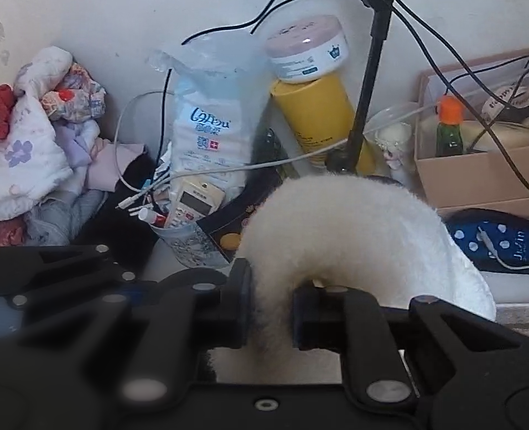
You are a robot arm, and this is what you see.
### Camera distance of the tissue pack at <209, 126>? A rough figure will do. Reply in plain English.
Looking through the camera, the tissue pack at <209, 126> is about 16 inches away.

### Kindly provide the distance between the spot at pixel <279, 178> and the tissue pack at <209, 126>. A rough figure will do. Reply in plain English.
Measured point to point, the spot at pixel <279, 178> and the tissue pack at <209, 126> are 5 inches apart.

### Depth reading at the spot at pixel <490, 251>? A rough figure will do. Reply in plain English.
The camera sees the spot at pixel <490, 251> at a depth of 13 inches.

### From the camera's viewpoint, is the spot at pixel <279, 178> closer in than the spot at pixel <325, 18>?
No.

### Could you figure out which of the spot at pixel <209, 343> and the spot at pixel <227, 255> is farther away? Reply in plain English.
Of the spot at pixel <209, 343> and the spot at pixel <227, 255>, the one sitting further away is the spot at pixel <227, 255>.

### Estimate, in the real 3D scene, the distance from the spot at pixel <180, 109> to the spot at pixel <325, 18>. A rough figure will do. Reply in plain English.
The direct distance between the spot at pixel <180, 109> and the spot at pixel <325, 18> works out to 8 inches.

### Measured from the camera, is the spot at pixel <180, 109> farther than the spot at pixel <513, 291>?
Yes.

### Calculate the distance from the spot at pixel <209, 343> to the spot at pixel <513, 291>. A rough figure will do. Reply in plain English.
The distance of the spot at pixel <209, 343> from the spot at pixel <513, 291> is about 13 inches.

